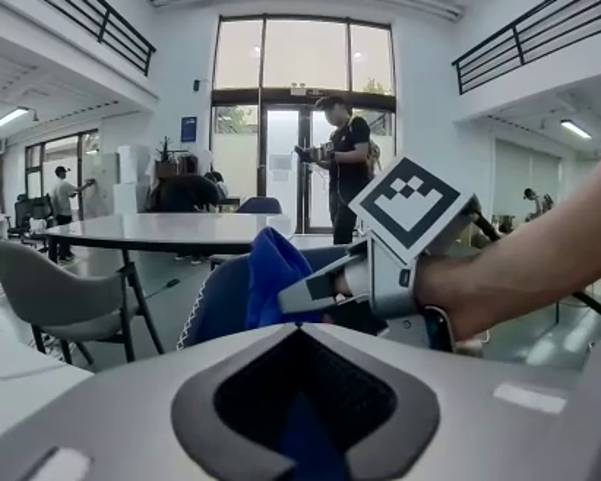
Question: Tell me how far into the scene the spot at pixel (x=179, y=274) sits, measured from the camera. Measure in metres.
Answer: I'd estimate 2.17 metres.

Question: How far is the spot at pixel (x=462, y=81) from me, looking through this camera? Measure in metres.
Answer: 3.20 metres, roughly.

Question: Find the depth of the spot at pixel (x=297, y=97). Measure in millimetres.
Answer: About 3571 millimetres.

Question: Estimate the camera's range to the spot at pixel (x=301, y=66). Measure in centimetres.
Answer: About 348 centimetres.

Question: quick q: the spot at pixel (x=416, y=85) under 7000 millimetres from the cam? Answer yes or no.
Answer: Yes.

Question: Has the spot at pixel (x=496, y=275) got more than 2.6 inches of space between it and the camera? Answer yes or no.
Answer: Yes.

